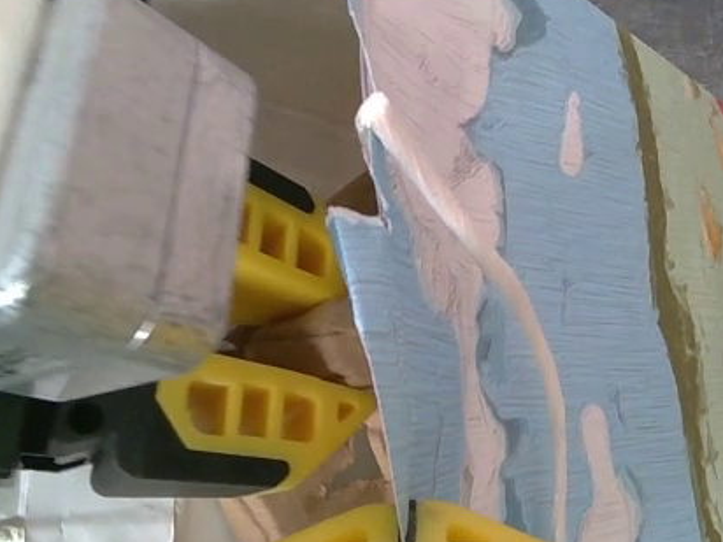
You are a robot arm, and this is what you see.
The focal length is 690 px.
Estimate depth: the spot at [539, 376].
126 mm
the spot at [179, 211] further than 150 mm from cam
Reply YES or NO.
NO
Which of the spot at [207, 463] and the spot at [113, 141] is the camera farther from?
The spot at [207, 463]
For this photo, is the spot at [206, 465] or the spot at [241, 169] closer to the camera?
The spot at [241, 169]
